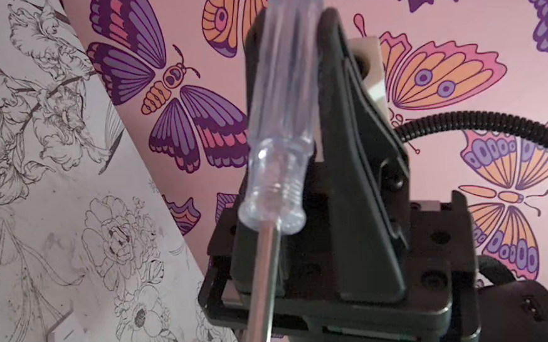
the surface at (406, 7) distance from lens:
55 centimeters
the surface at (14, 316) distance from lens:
30 centimeters
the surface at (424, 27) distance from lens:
55 centimeters
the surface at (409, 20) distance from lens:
55 centimeters
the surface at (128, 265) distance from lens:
46 centimeters
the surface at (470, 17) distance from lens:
54 centimeters
